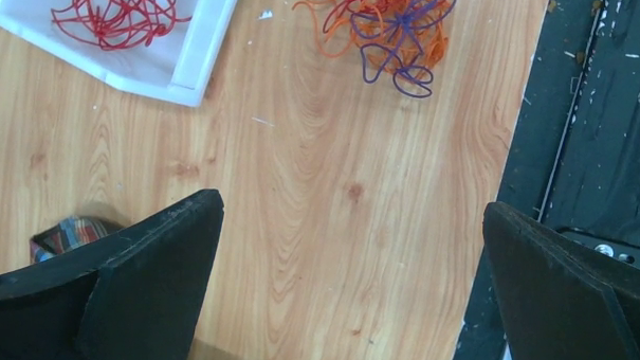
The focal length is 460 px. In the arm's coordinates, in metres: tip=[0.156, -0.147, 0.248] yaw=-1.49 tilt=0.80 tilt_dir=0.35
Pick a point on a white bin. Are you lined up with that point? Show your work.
White bin: at (214, 48)
Going straight down, the gripper lands at: (432, 142)
Error right in the picture: about -0.179 m
Error up in the picture: about 0.076 m
Picture right, in the arm's axes = (cos(yaw), sin(yaw)) = (cos(-1.49), sin(-1.49)) = (0.081, -0.997)
Picture up, in the arm's axes = (-sin(yaw), cos(yaw)) = (0.997, 0.081)
Move = error right * picture right + error up * picture up = -0.179 * (0.081, -0.997) + 0.076 * (0.997, 0.081) = (0.061, 0.185) m
Goal = tip + move = (0.156, -0.147) + (0.061, 0.185) = (0.217, 0.038) m
Length of the move = sqrt(0.061^2 + 0.185^2) = 0.195 m
Lined up (within 0.02 m)? 0.195 >= 0.02, so no
